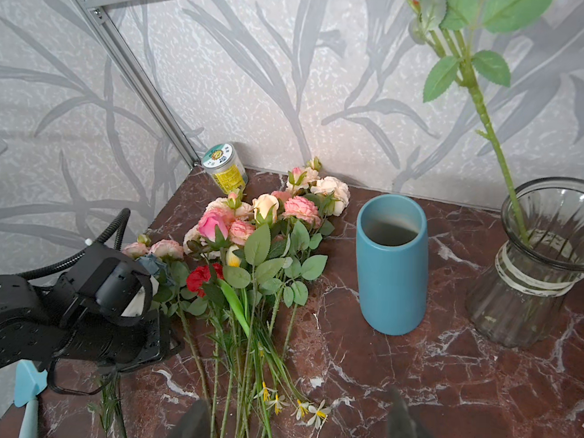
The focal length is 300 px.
Where's the blue vase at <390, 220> relative to the claw, left or right? -> Right
if the hand moves 100 millimetres straight ahead, does it still fall short of the blue vase
Write 1 for yes and 0 for no. -> 1
my fingertips and the jar at <583, 227>: how far apart? -> ~352 millimetres
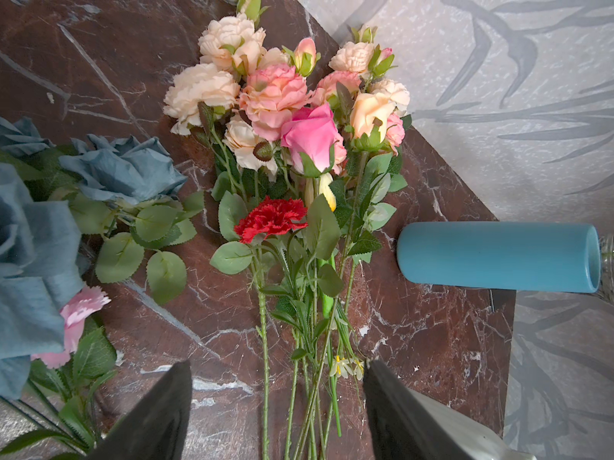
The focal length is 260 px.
Where's the pink rosebud at <396, 133> relative to the claw, left or right? -> Right
if the hand moves 95 millimetres straight ahead, does it still fall short of the red carnation
Write 1 for yes and 0 for no. -> 1
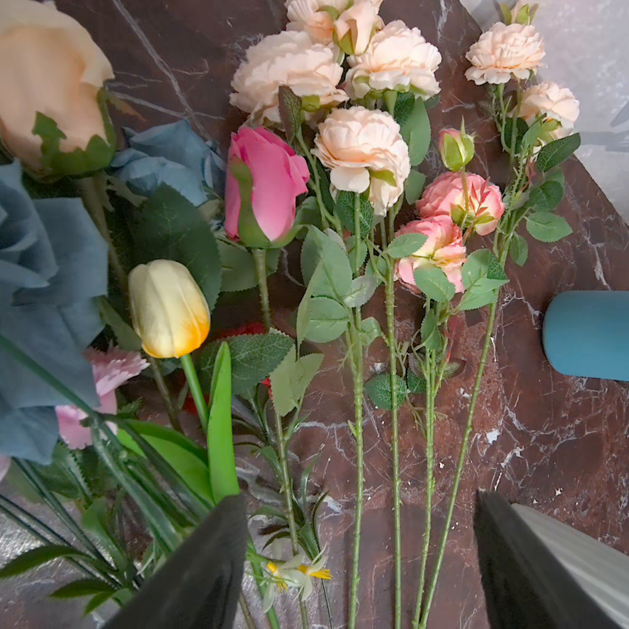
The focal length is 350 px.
Where's the yellow tulip at <170, 308> relative to the claw, left or right? -> Left
if the hand moves 400 millimetres straight ahead, does it still fall short of the pink rose at <442, 202>
Write 1 for yes and 0 for no. -> 0
